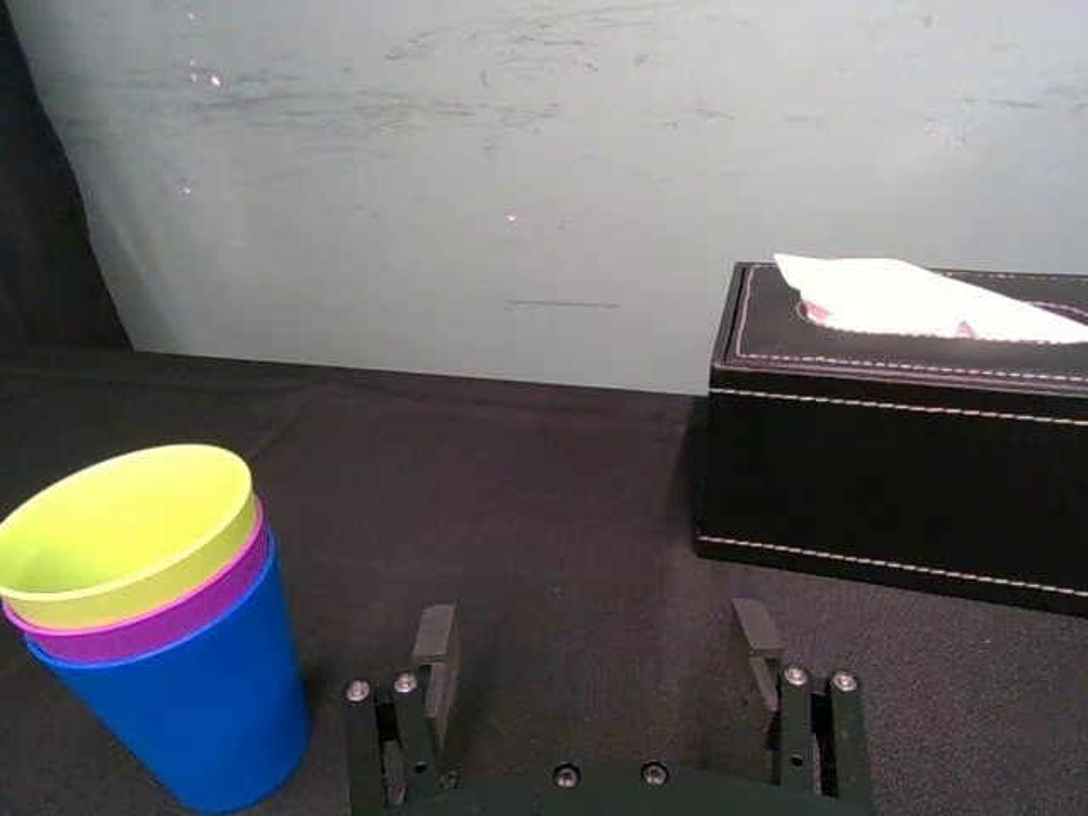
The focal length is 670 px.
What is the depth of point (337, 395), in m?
0.452
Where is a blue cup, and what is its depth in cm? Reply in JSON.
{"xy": [209, 709], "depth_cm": 18.0}
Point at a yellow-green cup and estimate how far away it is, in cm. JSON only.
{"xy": [138, 527], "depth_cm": 20.3}
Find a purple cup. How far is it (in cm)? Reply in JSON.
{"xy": [130, 638], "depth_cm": 15.7}
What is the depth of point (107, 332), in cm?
76.3
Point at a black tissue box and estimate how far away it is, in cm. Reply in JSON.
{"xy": [920, 463], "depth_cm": 24.4}
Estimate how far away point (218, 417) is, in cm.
43.8
